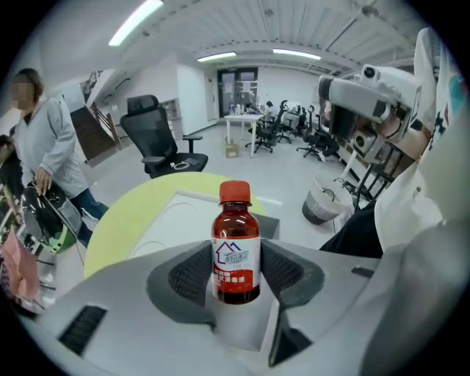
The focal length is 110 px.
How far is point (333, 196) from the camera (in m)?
0.858
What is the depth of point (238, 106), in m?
2.021
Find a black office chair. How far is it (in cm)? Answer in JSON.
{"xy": [158, 143], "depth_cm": 93.2}
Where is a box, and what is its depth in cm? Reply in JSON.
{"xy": [175, 214], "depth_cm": 22.4}
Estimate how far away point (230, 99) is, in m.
4.266
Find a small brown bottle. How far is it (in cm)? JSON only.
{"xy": [236, 254], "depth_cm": 7.9}
